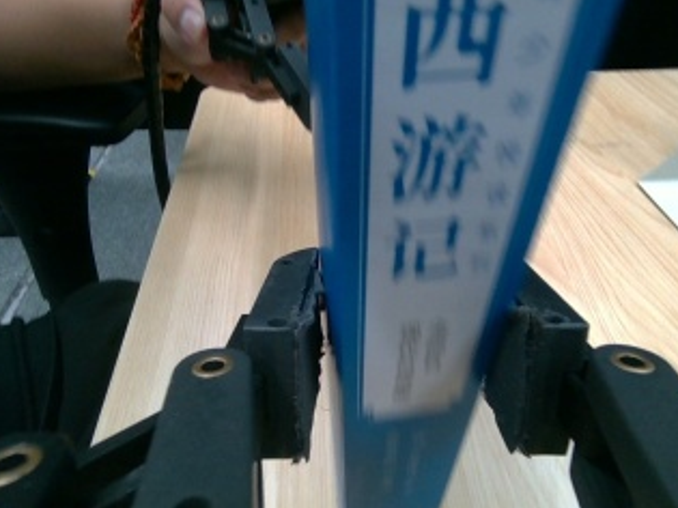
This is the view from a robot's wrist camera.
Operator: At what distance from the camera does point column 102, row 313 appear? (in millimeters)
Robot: about 400 millimeters
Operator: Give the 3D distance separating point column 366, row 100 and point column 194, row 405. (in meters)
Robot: about 0.047 meters
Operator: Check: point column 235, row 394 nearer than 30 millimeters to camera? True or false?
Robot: false
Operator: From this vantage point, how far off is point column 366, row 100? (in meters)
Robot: about 0.065 meters
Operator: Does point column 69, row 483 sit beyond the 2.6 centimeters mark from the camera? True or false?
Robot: true
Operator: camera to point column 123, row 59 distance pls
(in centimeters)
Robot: about 33.3 centimeters
